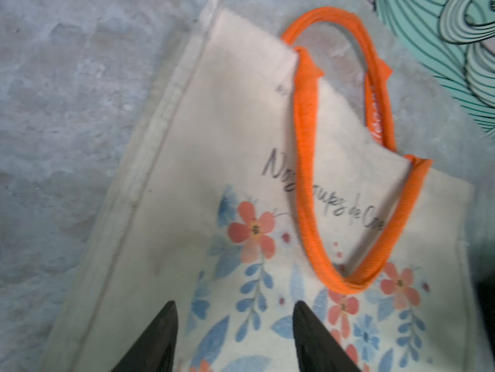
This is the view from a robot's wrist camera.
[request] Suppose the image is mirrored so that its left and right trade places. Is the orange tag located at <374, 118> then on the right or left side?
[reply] left
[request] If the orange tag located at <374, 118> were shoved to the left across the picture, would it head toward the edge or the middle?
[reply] the middle
